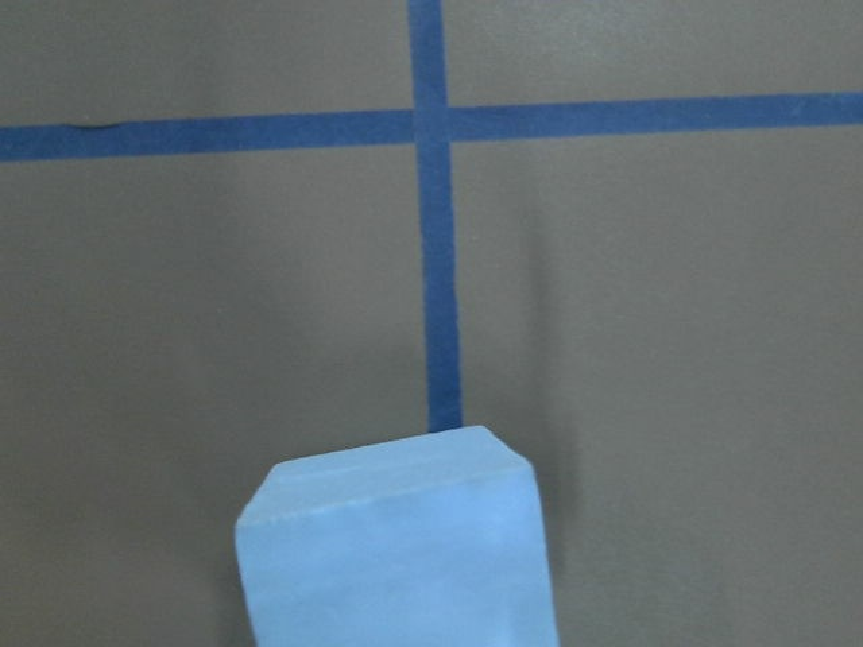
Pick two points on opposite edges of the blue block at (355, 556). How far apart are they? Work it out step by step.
Actual size ≈ 5.9 cm
Endpoints: (241, 571), (543, 533)
Apparent size = √((543 − 241)² + (571 − 533)²) = 304 px
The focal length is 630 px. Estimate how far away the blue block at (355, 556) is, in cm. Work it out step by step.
Depth = focal length × actual size ÷ apparent size = 630 × 5.9 ÷ 304 = 12.2 cm
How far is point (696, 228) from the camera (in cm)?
18.5
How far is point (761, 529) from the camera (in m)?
0.188
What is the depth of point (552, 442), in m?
0.183
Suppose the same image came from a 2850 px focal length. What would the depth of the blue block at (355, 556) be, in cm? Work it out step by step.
Depth = focal length × actual size ÷ apparent size = 2850 × 5.9 ÷ 304 = 55.3 cm
